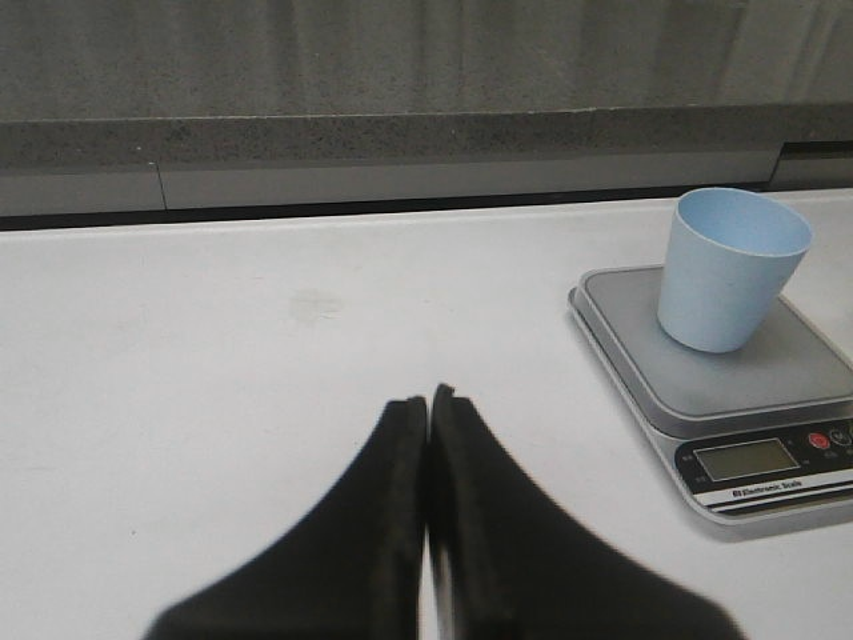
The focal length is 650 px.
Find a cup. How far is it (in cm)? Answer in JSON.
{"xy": [736, 279], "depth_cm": 36.8}
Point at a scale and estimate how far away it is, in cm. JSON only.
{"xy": [748, 426], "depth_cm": 38.2}
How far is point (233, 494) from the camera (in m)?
0.358
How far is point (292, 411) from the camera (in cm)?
40.8
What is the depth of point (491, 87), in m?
0.604
